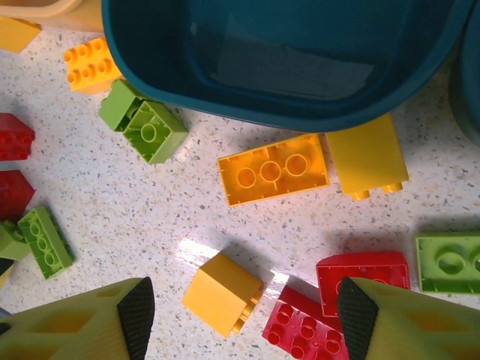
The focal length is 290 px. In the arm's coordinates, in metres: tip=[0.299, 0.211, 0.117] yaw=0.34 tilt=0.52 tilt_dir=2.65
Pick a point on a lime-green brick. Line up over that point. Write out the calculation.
Lime-green brick: at (154, 131)
Spot straight below the gripper: (303, 222)
Gap right in the picture: about -0.103 m
Gap up in the picture: about 0.062 m
Picture right, in the arm's axes = (cos(yaw), sin(yaw)) = (cos(0.34), sin(0.34)) = (0.943, 0.333)
Picture up, in the arm's axes = (-sin(yaw), cos(yaw)) = (-0.333, 0.943)
Move = gap right * picture right + gap up * picture up = -0.103 * (0.943, 0.333) + 0.062 * (-0.333, 0.943) = (-0.118, 0.024) m
Target = tip + move = (0.299, 0.211) + (-0.118, 0.024) = (0.181, 0.235) m
Distance to move = sqrt((-0.118)^2 + 0.024^2) = 0.120 m
Lined up before the move (within 0.02 m)? 0.120 >= 0.02, so no
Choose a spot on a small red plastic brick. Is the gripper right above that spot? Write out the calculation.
Small red plastic brick: at (297, 328)
Spot straight below the gripper: (303, 222)
Gap right in the picture: about 0.001 m
Gap up in the picture: about -0.064 m
Picture right, in the arm's axes = (cos(yaw), sin(yaw)) = (cos(0.34), sin(0.34)) = (0.943, 0.333)
Picture up, in the arm's axes = (-sin(yaw), cos(yaw)) = (-0.333, 0.943)
Move = gap right * picture right + gap up * picture up = 0.001 * (0.943, 0.333) + (-0.064) * (-0.333, 0.943) = (0.022, -0.060) m
Target = tip + move = (0.299, 0.211) + (0.022, -0.060) = (0.321, 0.151) m
Distance to move = sqrt(0.022^2 + (-0.060)^2) = 0.064 m
Lined up (within 0.02 m)? 0.064 >= 0.02, so no
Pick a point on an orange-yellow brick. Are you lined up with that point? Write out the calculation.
Orange-yellow brick: at (92, 70)
Spot straight below the gripper: (303, 222)
Gap right in the picture: about -0.152 m
Gap up in the picture: about 0.109 m
Picture right, in the arm's axes = (cos(yaw), sin(yaw)) = (cos(0.34), sin(0.34)) = (0.943, 0.333)
Picture up, in the arm's axes = (-sin(yaw), cos(yaw)) = (-0.333, 0.943)
Move = gap right * picture right + gap up * picture up = -0.152 * (0.943, 0.333) + 0.109 * (-0.333, 0.943) = (-0.180, 0.052) m
Target = tip + move = (0.299, 0.211) + (-0.180, 0.052) = (0.119, 0.263) m
Distance to move = sqrt((-0.180)^2 + 0.052^2) = 0.187 m
Lined up (within 0.02 m)? 0.187 >= 0.02, so no
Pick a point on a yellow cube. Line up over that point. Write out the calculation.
Yellow cube: at (223, 292)
Spot straight below the gripper: (303, 222)
Gap right in the picture: about -0.043 m
Gap up in the picture: about -0.042 m
Picture right, in the arm's axes = (cos(yaw), sin(yaw)) = (cos(0.34), sin(0.34)) = (0.943, 0.333)
Picture up, in the arm's axes = (-sin(yaw), cos(yaw)) = (-0.333, 0.943)
Move = gap right * picture right + gap up * picture up = -0.043 * (0.943, 0.333) + (-0.042) * (-0.333, 0.943) = (-0.027, -0.054) m
Target = tip + move = (0.299, 0.211) + (-0.027, -0.054) = (0.272, 0.157) m
Distance to move = sqrt((-0.027)^2 + (-0.054)^2) = 0.060 m
Lined up before the move (within 0.02 m)? 0.060 >= 0.02, so no
